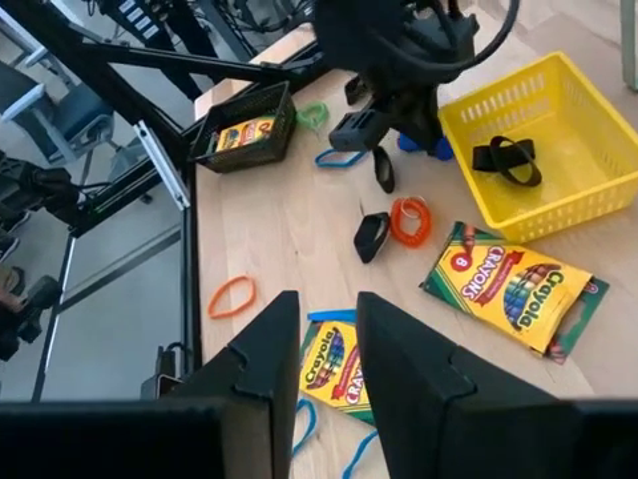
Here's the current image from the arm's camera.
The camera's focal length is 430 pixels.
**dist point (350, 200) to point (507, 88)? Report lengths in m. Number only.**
0.190

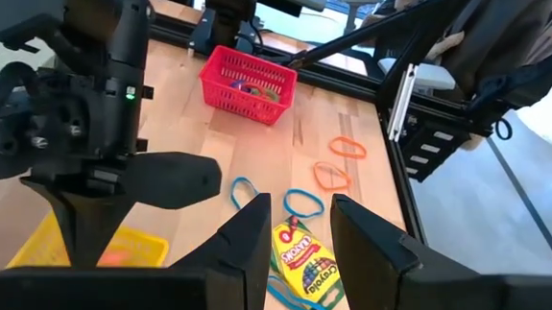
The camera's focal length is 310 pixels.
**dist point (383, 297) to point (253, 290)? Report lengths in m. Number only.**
0.028

